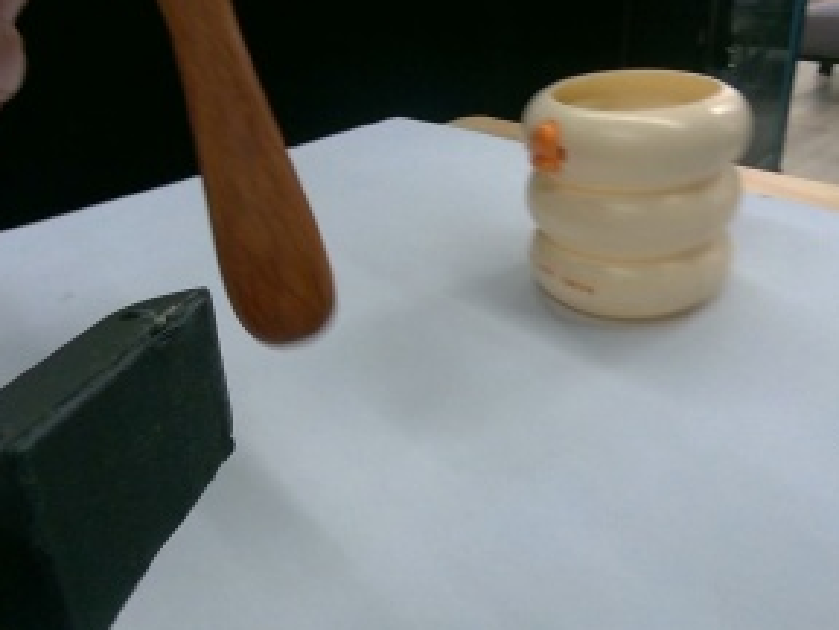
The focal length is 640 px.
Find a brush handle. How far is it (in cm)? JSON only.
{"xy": [266, 231], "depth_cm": 16.9}
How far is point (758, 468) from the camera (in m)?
0.23
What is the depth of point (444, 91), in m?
1.07
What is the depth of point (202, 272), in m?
0.39
